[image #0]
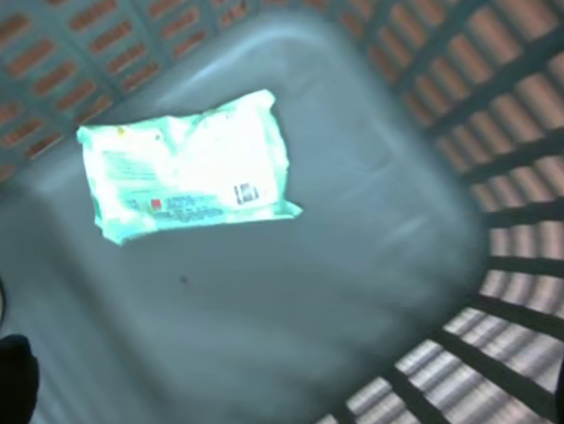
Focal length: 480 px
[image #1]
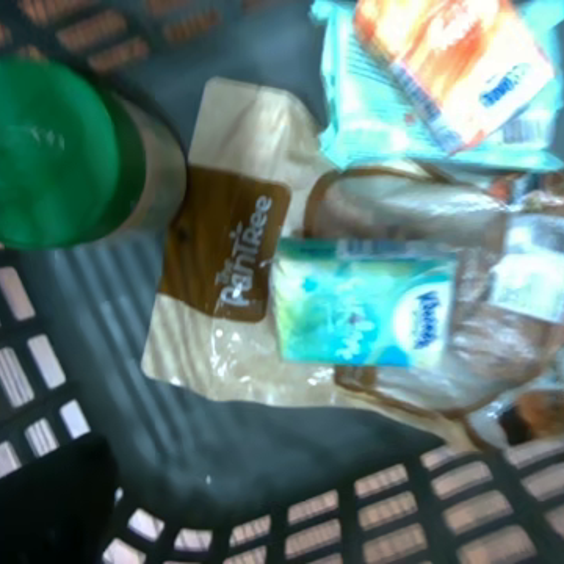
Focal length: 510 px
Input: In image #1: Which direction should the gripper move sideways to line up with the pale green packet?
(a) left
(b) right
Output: (b)
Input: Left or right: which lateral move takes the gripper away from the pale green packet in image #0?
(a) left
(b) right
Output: (b)
